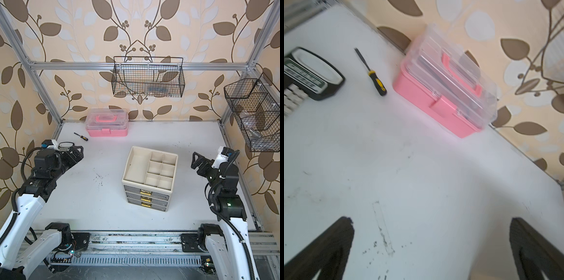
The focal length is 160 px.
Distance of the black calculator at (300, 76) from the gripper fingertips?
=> About 33 centimetres.
